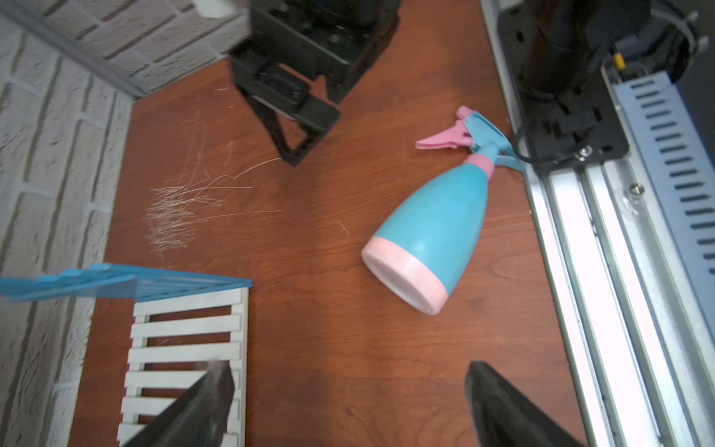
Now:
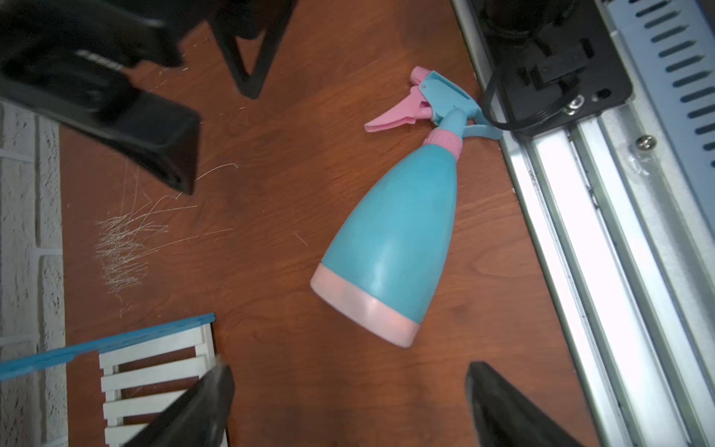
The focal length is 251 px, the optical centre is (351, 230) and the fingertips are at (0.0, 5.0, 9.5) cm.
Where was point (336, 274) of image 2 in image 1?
[390, 241]
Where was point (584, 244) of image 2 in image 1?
[583, 262]
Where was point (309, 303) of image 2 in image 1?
[343, 281]
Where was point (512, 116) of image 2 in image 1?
[534, 153]
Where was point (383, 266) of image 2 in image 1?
[428, 242]
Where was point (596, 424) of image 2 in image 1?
[581, 410]
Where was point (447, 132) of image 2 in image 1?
[483, 157]
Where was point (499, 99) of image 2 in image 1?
[525, 141]
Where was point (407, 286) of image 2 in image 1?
[445, 260]
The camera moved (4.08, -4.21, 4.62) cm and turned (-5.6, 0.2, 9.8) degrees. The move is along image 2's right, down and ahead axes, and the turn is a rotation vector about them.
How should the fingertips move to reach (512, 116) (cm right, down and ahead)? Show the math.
In image 1: (534, 153)
Lens distortion: small
With the camera's turn undone = (534, 153) rotated by (5.6, -0.2, -9.8) degrees = (522, 94)
Disparity in y = 94 - 116 = -22 px
Pixels from centre = 94 - 230 = -136 px
Depth = (focal length * move down - pixels from centre * move ahead) / disparity = (251 * (-4.21) - (-136) * 4.62) / (-22) = (-1056.71 - (-628.32)) / (-22) = -428.39 / (-22) = 19.5 cm
Right of the camera ≈ 12.4 cm
Down from the camera ≈ -8.4 cm
Offset = (right, down, depth) - fingertips = (12.4, -8.4, 19.5) - (0.0, 5.0, 9.5) = (12.4, -13.4, 10.0) cm
Between the fingers? no
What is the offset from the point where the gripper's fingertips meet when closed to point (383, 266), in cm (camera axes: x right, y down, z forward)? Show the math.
In image 1: (428, 242)
Lens distortion: small
With the camera's turn undone = (428, 242) rotated by (5.6, -0.2, -9.8) degrees = (426, 204)
Disparity in y = 204 - 266 = -62 px
Pixels from centre = 204 - 230 = -26 px
Depth = (focal length * move down - pixels from centre * move ahead) / disparity = (251 * (-4.21) - (-26) * 4.62) / (-62) = (-1056.71 - (-120.12)) / (-62) = -936.59 / (-62) = 15.1 cm
Right of the camera = (x - centre x) * depth / focal length = (383 - 351) * 15.1 / 251 = 1.9 cm
Down from the camera = (y - centre y) * depth / focal length = (266 - 230) * 15.1 / 251 = 2.2 cm
Offset = (right, down, depth) - fingertips = (1.9, 2.2, 15.1) - (0.0, 5.0, 9.5) = (1.9, -2.8, 5.6) cm
Between the fingers? no
